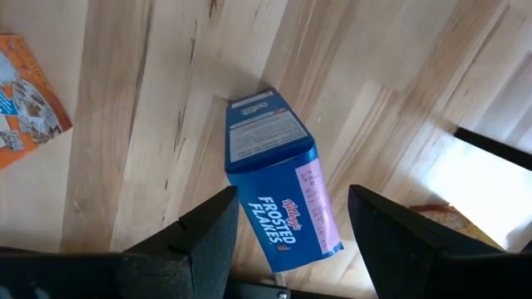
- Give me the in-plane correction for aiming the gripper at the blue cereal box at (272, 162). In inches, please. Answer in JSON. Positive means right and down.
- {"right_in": -0.4, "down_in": -0.3}
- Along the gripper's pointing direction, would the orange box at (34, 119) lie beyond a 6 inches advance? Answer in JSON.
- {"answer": false}
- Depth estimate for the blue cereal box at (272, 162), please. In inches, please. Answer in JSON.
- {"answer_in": 4.7}
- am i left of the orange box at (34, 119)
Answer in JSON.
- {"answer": false}
